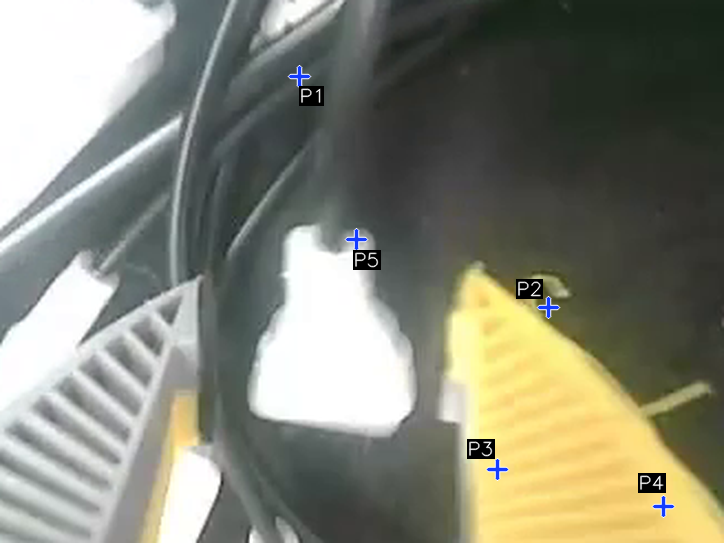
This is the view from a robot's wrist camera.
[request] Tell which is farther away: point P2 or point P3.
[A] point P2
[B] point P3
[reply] [A] point P2
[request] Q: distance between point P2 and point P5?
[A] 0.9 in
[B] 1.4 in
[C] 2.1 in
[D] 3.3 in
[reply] [B] 1.4 in
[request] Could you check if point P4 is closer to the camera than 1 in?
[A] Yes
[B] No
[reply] [B] No
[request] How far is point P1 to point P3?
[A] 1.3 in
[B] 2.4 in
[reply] [B] 2.4 in
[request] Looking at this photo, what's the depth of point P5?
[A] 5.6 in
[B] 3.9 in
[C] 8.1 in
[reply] [A] 5.6 in
